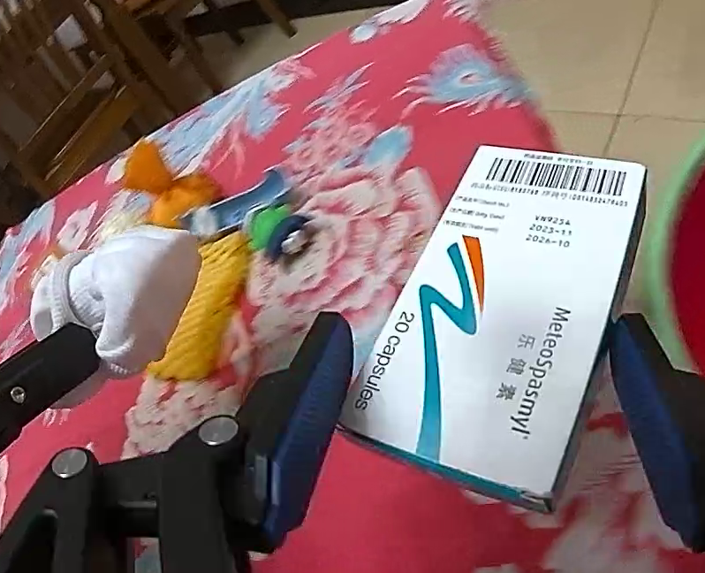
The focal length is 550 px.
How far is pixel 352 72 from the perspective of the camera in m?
0.371

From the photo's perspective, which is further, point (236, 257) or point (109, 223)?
point (109, 223)

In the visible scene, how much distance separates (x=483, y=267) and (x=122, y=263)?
111mm

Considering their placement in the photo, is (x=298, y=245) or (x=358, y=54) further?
(x=358, y=54)

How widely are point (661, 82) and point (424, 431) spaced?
1.096 meters

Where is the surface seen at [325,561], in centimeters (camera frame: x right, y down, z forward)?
(-1.5, 10.4, 18.7)

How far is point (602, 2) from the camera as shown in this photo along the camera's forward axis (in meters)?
1.132

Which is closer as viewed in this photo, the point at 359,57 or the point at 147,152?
the point at 147,152

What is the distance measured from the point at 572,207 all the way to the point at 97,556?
0.120 metres

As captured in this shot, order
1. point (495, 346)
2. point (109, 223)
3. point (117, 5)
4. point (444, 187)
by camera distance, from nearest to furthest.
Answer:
1. point (495, 346)
2. point (444, 187)
3. point (109, 223)
4. point (117, 5)

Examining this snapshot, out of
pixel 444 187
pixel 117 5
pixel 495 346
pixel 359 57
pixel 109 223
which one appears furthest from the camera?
pixel 117 5

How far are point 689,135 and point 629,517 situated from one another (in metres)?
0.920

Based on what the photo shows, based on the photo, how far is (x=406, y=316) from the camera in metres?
0.122

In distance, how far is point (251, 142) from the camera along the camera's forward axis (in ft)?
1.245

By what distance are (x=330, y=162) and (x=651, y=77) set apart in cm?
94.1

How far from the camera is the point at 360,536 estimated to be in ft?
0.612

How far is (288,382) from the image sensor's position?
3.77 inches

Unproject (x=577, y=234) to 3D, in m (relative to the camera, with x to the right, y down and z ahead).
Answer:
(0.051, -0.011, 0.117)

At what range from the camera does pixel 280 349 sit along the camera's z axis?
0.254 metres

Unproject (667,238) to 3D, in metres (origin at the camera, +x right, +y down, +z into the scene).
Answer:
(0.139, -0.018, 0.212)

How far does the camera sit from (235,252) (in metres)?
0.294

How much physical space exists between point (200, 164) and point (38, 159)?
96.6cm

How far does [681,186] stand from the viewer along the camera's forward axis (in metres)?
0.221
